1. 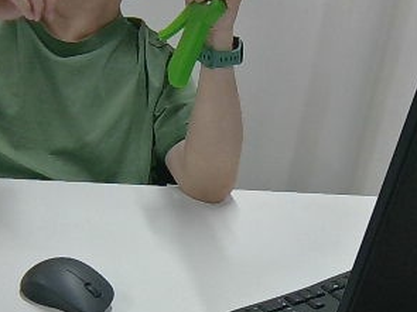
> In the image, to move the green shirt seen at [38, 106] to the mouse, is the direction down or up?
down
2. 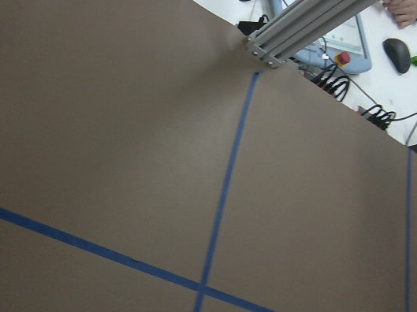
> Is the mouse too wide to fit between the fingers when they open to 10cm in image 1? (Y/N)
N
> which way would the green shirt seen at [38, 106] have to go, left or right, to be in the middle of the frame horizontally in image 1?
right
